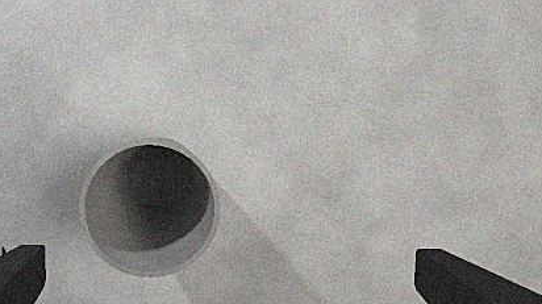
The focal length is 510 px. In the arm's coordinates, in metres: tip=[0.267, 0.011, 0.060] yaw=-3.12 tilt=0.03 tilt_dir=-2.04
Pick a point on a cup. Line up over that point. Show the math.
Cup: at (149, 207)
Spot straight below the gripper: (214, 180)
Error right in the picture ≈ -0.041 m
Error up in the picture ≈ -0.037 m
Picture right, in the arm's axes = (cos(yaw), sin(yaw)) = (cos(-3.12), sin(-3.12)) = (-1.000, -0.022)
Picture up, in the arm's axes = (-sin(yaw), cos(yaw)) = (0.022, -1.000)
Move = error right × picture right + error up × picture up = -0.041 × (-1.000, -0.022) + (-0.037) × (0.022, -1.000) = (0.040, 0.038) m
Target = tip + move = (0.267, 0.011) + (0.040, 0.038) = (0.307, 0.049) m
Length of the move = √(0.040² + 0.038²) = 0.055 m
Lined up before the move (within 0.02 m)? 0.055 ≥ 0.02, so no
